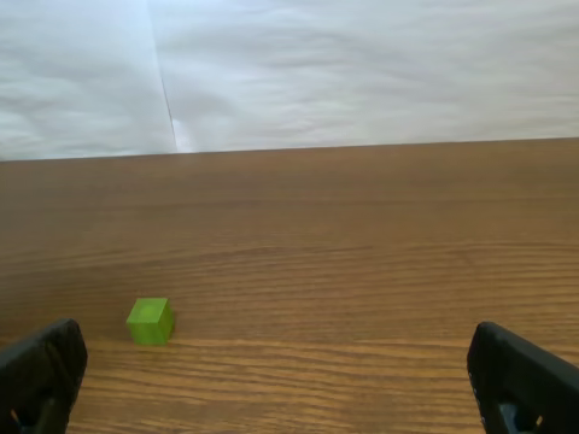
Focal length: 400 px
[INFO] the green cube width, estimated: 3.7 cm
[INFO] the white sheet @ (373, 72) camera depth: 56.2 cm
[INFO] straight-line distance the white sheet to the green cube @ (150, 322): 45.5 cm
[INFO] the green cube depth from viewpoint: 30.7 cm
